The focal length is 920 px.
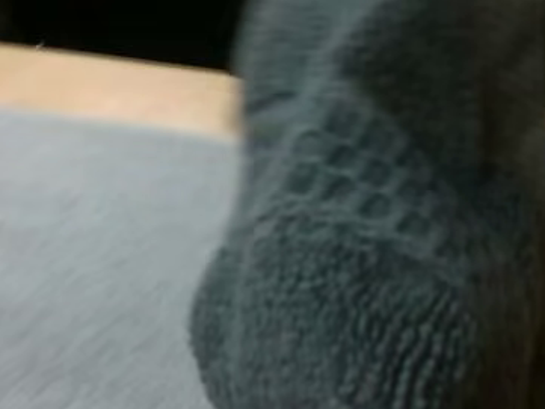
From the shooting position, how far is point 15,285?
50.0 centimetres

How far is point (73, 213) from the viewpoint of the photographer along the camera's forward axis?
20.79 inches

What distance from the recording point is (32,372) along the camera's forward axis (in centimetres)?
46.3

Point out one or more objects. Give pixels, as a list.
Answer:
- bunched towel (381,248)

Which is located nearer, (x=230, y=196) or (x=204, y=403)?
(x=204, y=403)

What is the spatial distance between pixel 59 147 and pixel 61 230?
2.54 inches

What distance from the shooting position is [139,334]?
47.0cm

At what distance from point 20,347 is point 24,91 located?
0.192 meters

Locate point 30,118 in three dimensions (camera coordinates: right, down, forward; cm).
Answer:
(-14.5, -5.1, 58.2)

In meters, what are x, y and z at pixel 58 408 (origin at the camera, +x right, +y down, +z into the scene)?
(-0.102, 0.098, 0.448)

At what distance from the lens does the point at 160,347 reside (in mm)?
463

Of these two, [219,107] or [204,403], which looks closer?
[204,403]

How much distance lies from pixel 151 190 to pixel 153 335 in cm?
9.8

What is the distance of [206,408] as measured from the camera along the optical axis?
43.7 cm

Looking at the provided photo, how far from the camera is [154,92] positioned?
1.925ft

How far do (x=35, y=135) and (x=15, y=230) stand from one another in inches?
2.85

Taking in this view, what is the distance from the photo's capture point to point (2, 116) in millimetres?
586
